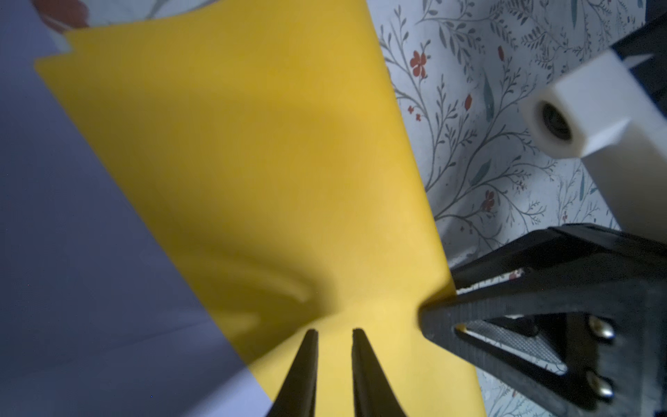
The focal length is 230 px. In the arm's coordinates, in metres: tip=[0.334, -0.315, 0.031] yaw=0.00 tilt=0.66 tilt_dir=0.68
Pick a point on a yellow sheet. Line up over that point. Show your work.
Yellow sheet: at (232, 109)
Where the gripper would land: (323, 329)
Gap right in the picture ≈ -0.033 m
Gap up in the picture ≈ 0.083 m
Picture right, in the arm's axes = (cos(yaw), sin(yaw)) = (cos(0.00), sin(0.00)) = (1.000, 0.000)
Picture up, in the arm's axes = (-sin(yaw), cos(yaw)) = (0.000, 1.000)
Move = gap right × picture right + gap up × picture up = -0.033 × (1.000, 0.000) + 0.083 × (0.000, 1.000) = (-0.033, 0.083) m
New position = tip + move = (0.334, -0.315) + (-0.033, 0.083) = (0.301, -0.232) m
Distance to move = √((-0.033)² + 0.083²) = 0.089 m
Already lined up (within 0.02 m)? 0.089 ≥ 0.02, so no
